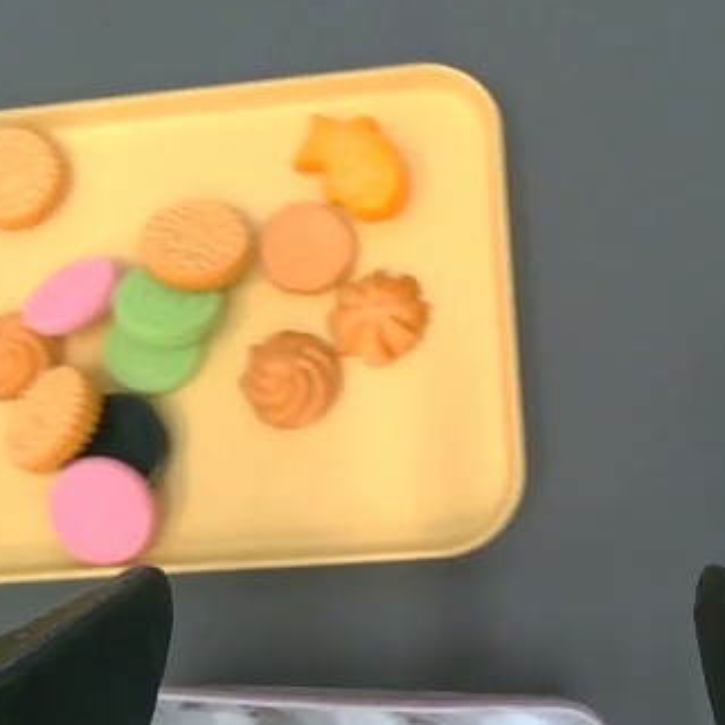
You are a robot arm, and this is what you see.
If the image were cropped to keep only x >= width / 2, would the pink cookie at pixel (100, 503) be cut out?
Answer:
Yes.
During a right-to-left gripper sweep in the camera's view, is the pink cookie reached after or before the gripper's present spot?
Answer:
After.
